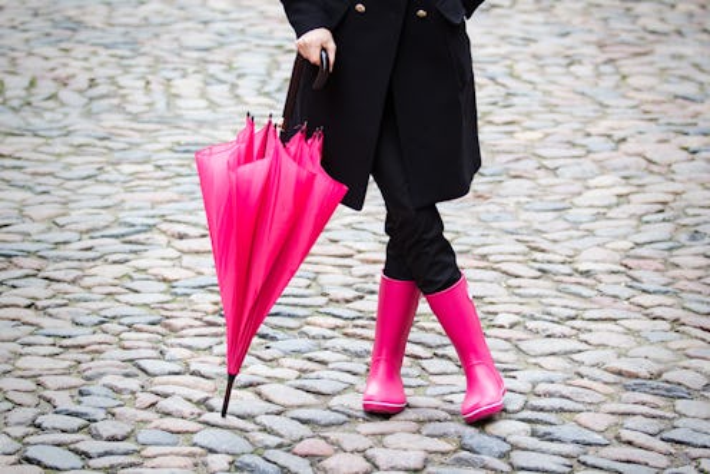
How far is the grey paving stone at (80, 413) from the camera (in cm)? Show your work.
Endpoints: (56, 408), (105, 416)
Physical size ≈ 15.8 cm
Apparent size = sqrt((105 - 56)^2 + (416 - 408)^2) = 50 px
Focal length ≈ 2370 px
Depth = focal length * physical size / apparent size = 2370 * 15.8 / 50 = 748.9 cm
